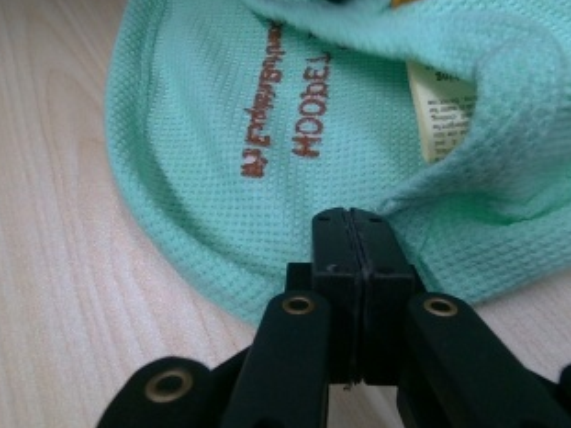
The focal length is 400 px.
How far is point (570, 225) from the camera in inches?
3.30

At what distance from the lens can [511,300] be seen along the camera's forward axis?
8.8 cm

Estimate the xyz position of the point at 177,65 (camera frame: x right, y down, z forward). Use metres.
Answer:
(-0.039, -0.053, 0.145)

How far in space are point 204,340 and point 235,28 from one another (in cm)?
11.2

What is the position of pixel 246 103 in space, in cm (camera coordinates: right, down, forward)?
(-1.2, -3.5, 12.7)

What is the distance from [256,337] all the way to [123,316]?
0.073 metres

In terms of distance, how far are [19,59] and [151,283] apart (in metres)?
0.126

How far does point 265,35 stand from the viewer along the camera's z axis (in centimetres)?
14.6

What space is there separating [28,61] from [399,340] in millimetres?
187

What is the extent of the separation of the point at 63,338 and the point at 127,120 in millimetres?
70

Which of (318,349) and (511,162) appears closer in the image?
(318,349)

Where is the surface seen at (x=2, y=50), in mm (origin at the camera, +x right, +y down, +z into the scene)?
(-124, -72, 180)

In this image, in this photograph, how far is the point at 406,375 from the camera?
70 mm

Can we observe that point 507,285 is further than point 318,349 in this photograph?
Yes

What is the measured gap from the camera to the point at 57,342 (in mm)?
120

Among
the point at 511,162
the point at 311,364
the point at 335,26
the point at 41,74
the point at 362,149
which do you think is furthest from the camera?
the point at 41,74

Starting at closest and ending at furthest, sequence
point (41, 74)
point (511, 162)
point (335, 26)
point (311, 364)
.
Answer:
point (311, 364) → point (511, 162) → point (335, 26) → point (41, 74)

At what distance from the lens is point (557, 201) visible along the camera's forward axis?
89 mm

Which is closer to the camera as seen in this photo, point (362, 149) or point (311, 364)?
point (311, 364)

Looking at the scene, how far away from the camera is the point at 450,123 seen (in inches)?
3.75

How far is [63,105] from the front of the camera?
0.525 feet

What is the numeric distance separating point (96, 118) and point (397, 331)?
136mm

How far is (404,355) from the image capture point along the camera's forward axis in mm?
72
